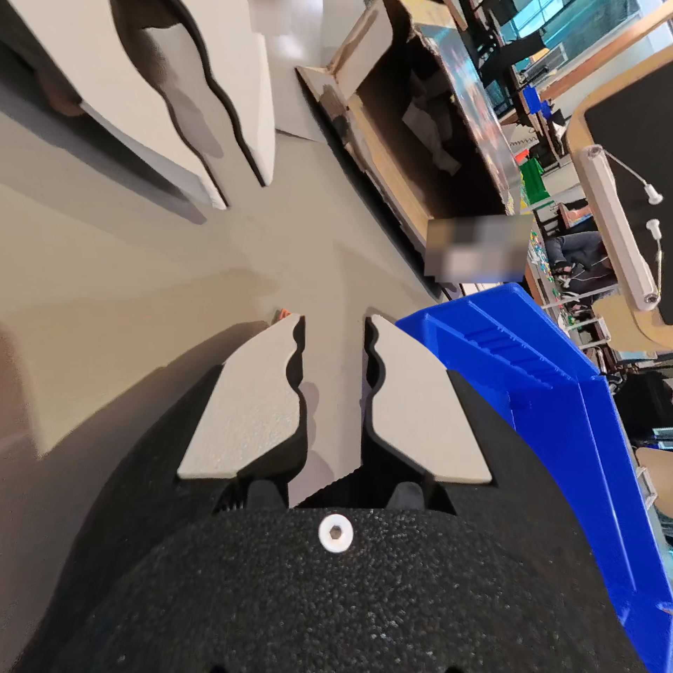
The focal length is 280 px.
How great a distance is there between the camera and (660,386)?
244.9 cm

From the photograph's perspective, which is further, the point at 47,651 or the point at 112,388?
the point at 112,388

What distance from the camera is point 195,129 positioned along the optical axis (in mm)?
167

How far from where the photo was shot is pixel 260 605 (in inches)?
1.63

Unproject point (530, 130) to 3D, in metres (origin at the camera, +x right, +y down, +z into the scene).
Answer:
(2.781, -2.962, 4.055)

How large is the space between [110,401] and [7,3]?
12.6 cm

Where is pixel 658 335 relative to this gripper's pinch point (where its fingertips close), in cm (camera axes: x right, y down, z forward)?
(40.0, 0.8, 20.6)

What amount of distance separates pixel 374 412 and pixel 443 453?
0.065 feet

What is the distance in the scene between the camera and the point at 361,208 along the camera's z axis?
26.6 centimetres

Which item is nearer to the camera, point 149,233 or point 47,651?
point 47,651

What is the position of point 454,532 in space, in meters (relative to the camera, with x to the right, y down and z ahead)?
(0.021, 0.035, 0.050)

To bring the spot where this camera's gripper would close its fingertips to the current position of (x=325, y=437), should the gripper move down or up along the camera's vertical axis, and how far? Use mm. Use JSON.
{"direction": "down", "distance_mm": 70}

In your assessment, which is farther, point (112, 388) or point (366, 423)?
point (112, 388)

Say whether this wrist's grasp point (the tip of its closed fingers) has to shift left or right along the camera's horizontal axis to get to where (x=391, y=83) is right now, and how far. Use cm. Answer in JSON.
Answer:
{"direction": "right", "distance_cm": 7.5}

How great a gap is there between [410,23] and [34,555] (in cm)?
41.5

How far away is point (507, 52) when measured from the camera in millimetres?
2835

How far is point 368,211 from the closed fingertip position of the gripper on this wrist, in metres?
0.17

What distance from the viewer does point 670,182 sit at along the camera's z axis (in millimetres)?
326

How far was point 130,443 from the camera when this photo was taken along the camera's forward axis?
0.364 ft

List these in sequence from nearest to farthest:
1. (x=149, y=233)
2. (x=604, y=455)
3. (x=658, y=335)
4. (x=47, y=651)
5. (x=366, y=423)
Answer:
(x=47, y=651)
(x=366, y=423)
(x=149, y=233)
(x=604, y=455)
(x=658, y=335)

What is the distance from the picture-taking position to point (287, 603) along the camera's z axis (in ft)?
0.14

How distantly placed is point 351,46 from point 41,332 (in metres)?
0.33

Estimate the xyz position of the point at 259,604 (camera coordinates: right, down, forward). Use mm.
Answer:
(-11, 40, 42)

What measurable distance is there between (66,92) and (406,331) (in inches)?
7.52

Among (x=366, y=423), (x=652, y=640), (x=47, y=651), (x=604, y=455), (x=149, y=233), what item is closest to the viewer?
(x=47, y=651)

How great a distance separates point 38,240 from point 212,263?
65 millimetres

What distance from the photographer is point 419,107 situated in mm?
382
